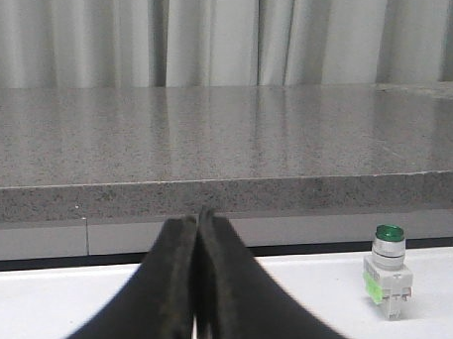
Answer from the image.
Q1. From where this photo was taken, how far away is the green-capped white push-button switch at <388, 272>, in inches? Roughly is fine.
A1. Roughly 17 inches.

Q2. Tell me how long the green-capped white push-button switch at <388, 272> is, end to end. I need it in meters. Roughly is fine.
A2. I'd say 0.08 meters.

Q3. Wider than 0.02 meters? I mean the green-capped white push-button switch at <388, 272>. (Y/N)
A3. Y

